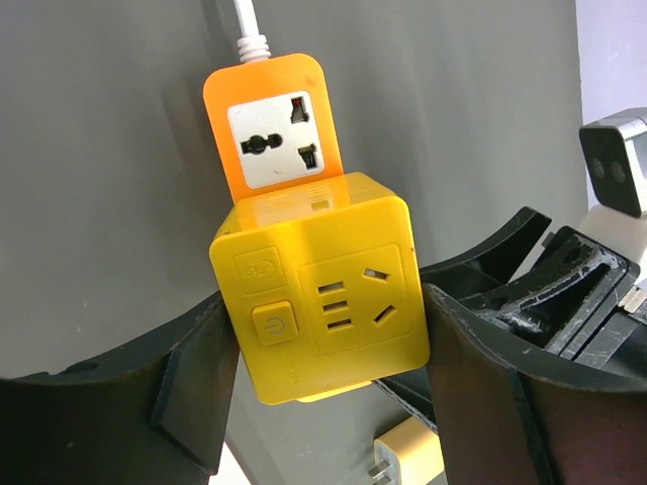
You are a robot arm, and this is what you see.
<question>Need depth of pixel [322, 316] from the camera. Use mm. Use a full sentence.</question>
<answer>From the viewpoint of this photo, pixel [322, 316] is 114 millimetres away.</answer>
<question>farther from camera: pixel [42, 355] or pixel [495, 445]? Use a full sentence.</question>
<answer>Seen from the camera, of pixel [42, 355] and pixel [495, 445] the further one is pixel [42, 355].</answer>
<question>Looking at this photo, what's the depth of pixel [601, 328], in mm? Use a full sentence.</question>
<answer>As far as I can tell, pixel [601, 328] is 147 millimetres from the camera.</answer>
